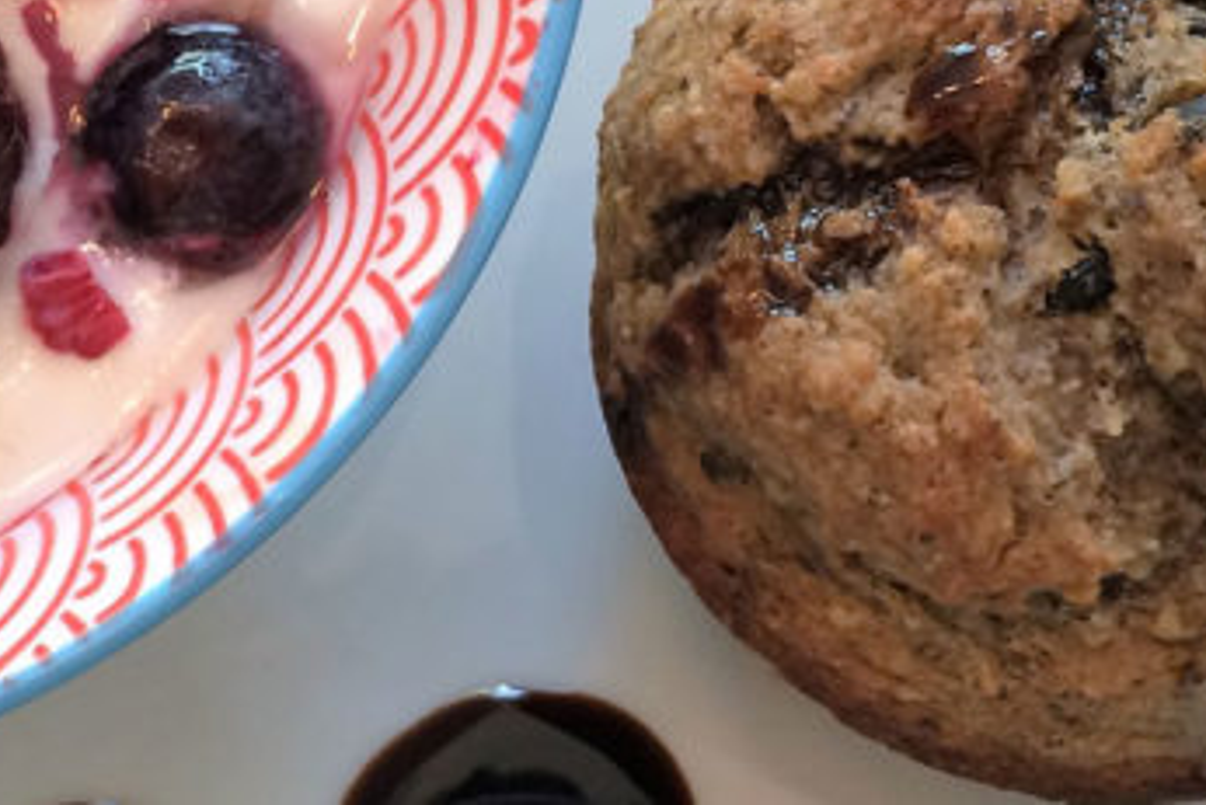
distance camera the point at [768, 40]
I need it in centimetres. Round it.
20 cm
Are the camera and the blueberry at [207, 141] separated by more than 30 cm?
no
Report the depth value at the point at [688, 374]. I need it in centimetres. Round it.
20 cm
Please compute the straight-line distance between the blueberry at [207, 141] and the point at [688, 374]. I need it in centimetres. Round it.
3 cm
